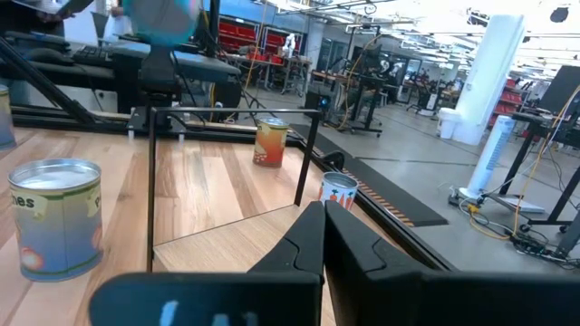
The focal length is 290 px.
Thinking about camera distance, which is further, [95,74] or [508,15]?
[508,15]

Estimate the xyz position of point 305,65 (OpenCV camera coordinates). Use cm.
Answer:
(25.4, -178.5, 527.3)

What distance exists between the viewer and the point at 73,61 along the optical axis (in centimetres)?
109.0

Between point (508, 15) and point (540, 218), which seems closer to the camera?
point (540, 218)

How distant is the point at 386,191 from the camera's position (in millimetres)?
3434

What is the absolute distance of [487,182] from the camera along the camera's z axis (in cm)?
349.0

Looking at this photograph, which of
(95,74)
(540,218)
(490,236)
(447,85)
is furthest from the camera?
(447,85)

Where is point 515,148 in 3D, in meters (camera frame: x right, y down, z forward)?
(3.518, -0.270, 4.584)

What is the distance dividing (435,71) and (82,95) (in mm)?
6013

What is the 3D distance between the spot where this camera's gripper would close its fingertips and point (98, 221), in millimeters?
285

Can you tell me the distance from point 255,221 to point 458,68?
632.7cm

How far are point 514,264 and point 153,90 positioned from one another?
3023 mm

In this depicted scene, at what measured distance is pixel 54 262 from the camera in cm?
27.4

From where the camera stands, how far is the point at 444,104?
18.779ft

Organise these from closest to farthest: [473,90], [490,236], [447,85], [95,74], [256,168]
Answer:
[256,168] → [95,74] → [490,236] → [473,90] → [447,85]

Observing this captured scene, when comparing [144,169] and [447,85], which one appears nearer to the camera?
[144,169]

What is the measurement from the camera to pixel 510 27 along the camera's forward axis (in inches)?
167.50

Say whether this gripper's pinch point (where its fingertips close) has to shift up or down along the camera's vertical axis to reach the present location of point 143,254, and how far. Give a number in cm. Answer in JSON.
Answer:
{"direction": "down", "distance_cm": 8.4}

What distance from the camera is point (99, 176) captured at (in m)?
0.29

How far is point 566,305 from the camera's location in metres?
0.04

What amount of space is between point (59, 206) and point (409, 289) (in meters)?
0.31

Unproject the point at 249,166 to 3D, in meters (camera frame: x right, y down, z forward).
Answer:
(-0.094, 0.002, 0.659)

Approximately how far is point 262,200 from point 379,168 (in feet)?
12.47

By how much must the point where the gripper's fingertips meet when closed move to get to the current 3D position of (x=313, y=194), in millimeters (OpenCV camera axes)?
(32, 39, 472)

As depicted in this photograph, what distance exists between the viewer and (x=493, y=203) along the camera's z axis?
3.65 metres

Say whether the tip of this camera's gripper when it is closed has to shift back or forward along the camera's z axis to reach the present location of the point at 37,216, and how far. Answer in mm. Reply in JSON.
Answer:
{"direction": "forward", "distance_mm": 144}

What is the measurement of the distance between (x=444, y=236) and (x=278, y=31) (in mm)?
4093
